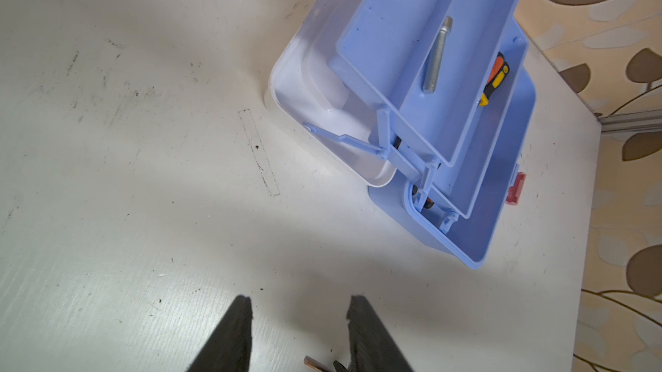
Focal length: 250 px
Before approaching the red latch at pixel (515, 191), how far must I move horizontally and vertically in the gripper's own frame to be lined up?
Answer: 12.0 inches to the right; 3.9 inches down.
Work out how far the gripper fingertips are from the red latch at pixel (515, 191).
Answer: ~15.7 inches.
